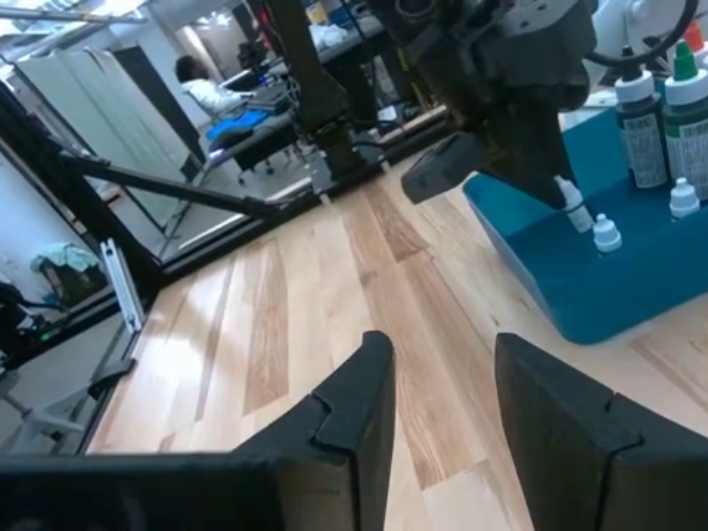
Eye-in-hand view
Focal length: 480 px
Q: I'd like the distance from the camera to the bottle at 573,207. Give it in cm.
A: about 34.1 cm
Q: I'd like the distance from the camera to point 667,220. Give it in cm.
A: about 35.0 cm
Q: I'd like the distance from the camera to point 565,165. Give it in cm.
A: about 33.8 cm
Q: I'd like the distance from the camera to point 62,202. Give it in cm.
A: about 71.8 cm
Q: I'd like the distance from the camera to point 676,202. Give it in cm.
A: about 30.7 cm
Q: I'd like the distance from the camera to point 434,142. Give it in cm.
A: about 75.5 cm
